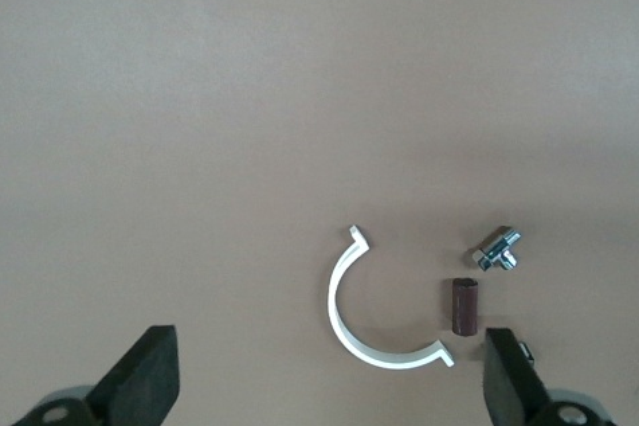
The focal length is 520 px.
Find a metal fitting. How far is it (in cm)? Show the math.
Position in the image: (492, 254)
Opposite edges: (483, 270), (519, 234)
Span in pixels = √((519 - 483)² + (270 - 234)²) = 51 px
Physical span ≈ 5.8 cm
Distance = focal length × physical span / span in pixels = 520 × 5.8 / 51 = 59.1 cm
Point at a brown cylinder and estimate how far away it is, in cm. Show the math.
Position in the image: (465, 288)
Opposite edges: (465, 278), (465, 335)
Span in pixels = 335 - 278 = 57 px
Physical span ≈ 6.6 cm
Distance = focal length × physical span / span in pixels = 520 × 6.6 / 57 = 60.2 cm
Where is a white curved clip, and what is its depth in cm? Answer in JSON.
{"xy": [381, 359], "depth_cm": 60.9}
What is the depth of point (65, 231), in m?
0.595
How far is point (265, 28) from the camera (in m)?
0.574
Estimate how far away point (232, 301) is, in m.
0.612
